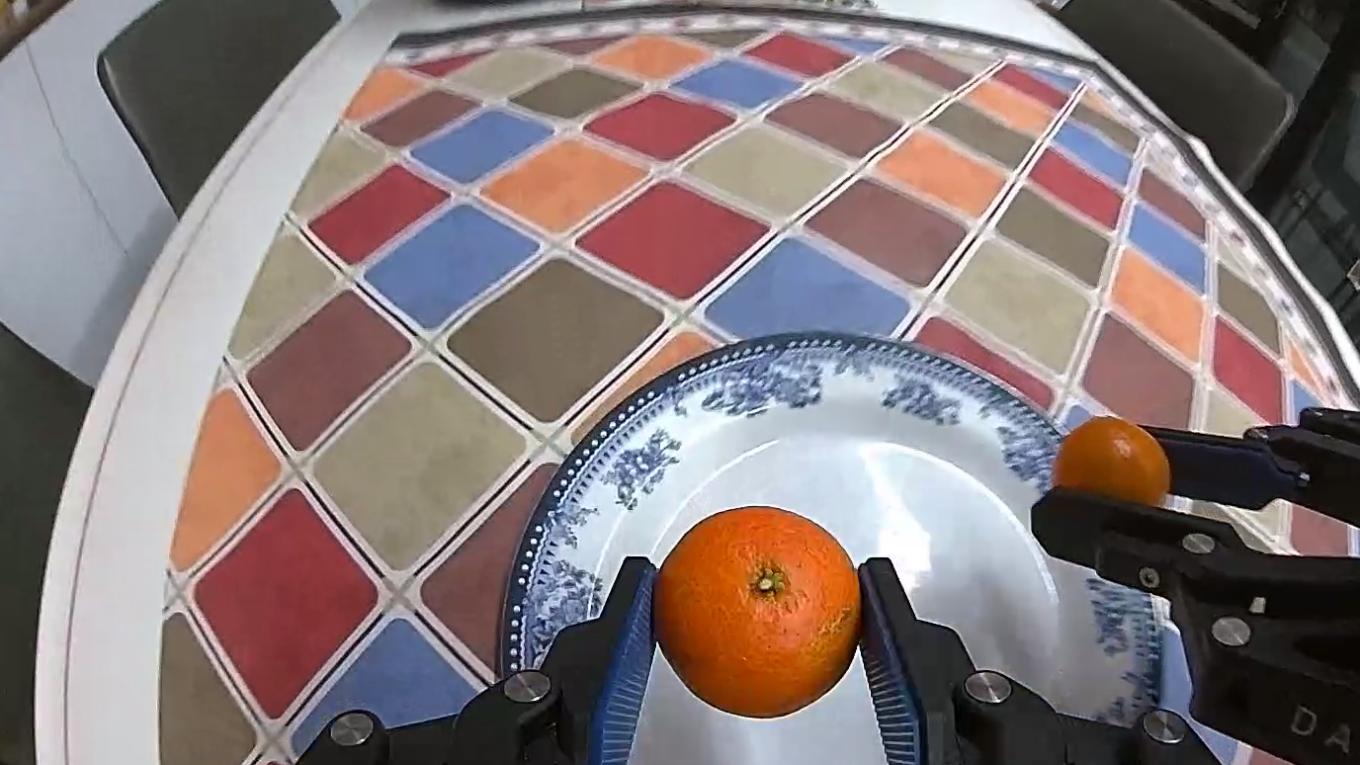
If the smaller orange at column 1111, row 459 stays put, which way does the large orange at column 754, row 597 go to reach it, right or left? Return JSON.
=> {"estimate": "right"}
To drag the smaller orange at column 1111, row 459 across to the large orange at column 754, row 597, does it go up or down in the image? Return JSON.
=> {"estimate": "down"}
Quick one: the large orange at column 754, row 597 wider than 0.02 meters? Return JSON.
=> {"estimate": true}
